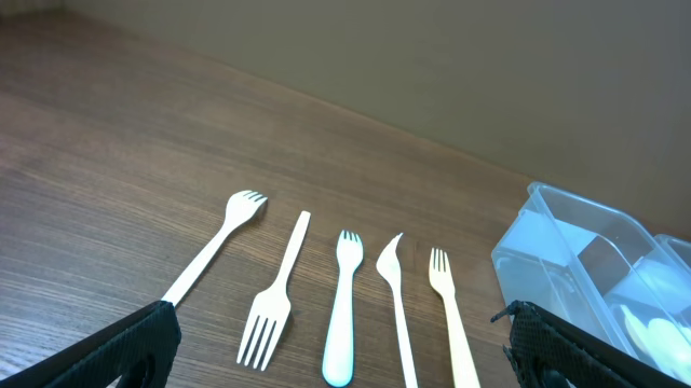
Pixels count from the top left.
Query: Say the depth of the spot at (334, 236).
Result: 35.5 cm, roughly.
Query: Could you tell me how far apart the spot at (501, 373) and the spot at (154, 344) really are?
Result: Around 29.3 cm, point to point.
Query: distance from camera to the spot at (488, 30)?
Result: Maybe 51.7 cm.
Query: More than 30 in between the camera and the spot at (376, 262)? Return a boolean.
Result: false
